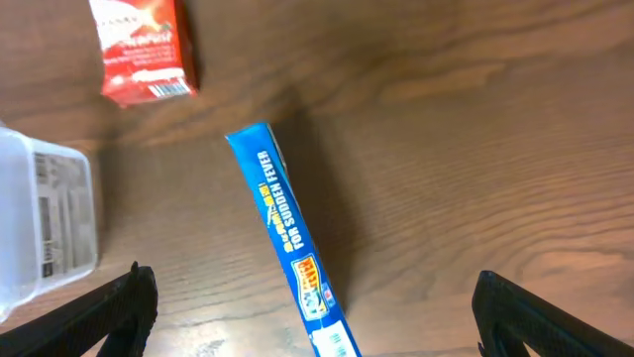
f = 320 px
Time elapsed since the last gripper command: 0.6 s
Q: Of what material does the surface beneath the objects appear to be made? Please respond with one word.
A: Wood
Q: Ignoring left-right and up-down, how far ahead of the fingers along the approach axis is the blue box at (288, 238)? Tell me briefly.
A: 8.1 centimeters from the fingertips.
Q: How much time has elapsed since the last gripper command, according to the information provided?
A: The elapsed time since the last gripper command is 0.6 s.
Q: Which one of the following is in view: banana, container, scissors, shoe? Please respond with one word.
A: Container
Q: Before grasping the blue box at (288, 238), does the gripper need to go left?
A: yes
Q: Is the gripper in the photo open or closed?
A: The gripper is open.
